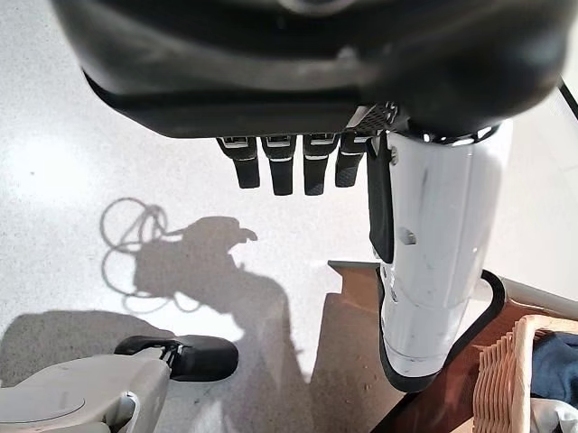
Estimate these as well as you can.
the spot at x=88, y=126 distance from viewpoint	49.4 centimetres
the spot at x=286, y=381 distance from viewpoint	49.0 centimetres
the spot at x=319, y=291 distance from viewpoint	56.5 centimetres
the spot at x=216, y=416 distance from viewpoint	44.1 centimetres
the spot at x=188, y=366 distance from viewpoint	40.5 centimetres
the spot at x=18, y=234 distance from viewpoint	42.3 centimetres
